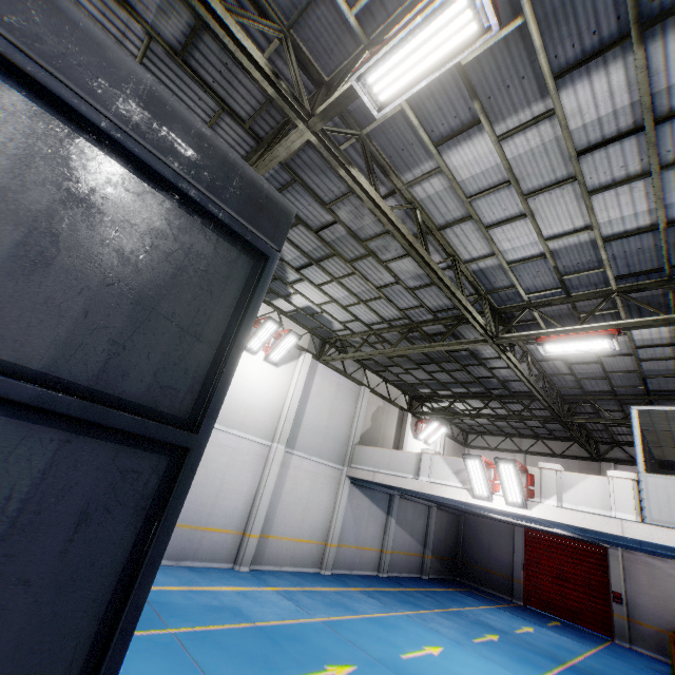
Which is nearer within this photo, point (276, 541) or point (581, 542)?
point (276, 541)

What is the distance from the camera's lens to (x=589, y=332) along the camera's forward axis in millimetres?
8242

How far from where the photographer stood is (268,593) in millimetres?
9789

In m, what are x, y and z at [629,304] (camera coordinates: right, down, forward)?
(7.57, -0.86, 8.76)

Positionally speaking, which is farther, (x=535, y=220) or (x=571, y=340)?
(x=571, y=340)

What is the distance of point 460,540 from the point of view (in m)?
21.7

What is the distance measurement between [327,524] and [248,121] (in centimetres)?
1443

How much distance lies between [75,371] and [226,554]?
12399 mm

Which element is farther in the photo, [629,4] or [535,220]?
[535,220]

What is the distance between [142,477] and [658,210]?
8.82 metres

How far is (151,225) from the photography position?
1475 millimetres

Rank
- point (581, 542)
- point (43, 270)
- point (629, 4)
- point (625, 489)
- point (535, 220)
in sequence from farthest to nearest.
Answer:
1. point (581, 542)
2. point (625, 489)
3. point (535, 220)
4. point (629, 4)
5. point (43, 270)

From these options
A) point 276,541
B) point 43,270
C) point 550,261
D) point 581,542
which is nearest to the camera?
point 43,270

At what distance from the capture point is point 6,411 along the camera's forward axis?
1087 millimetres

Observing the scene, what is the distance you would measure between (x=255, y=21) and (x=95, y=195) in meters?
5.18

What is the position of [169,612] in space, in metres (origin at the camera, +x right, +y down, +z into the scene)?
(-3.54, 5.79, 7.11)

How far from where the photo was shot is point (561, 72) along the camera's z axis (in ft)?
15.7

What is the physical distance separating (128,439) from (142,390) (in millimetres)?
190

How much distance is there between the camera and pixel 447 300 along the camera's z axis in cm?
1053

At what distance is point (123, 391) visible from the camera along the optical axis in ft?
4.34

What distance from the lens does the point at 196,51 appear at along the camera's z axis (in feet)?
19.0

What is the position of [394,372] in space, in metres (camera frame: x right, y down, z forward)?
(2.96, 1.82, 17.38)

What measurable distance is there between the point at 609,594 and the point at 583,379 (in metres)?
12.0
